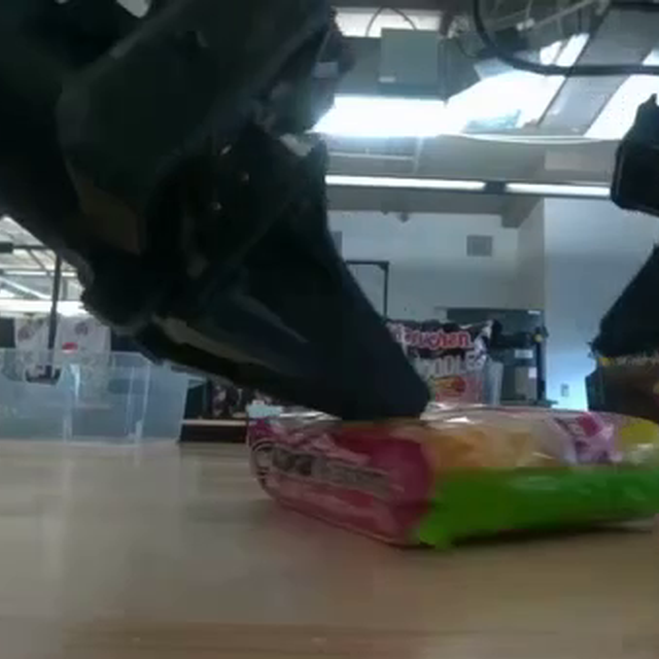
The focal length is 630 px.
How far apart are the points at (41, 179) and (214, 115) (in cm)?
8.4
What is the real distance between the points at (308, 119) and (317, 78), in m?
0.102
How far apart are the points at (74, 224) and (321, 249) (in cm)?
6.5
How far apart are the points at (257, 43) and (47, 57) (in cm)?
8.6
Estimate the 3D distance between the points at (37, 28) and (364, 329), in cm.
11.5
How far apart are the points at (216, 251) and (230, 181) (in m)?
0.017
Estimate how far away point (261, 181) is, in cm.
15.2
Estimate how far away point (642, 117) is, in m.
0.327
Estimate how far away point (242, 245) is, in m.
0.147
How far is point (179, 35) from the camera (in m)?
0.104
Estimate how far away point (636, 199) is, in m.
0.353
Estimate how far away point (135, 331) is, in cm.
23.5
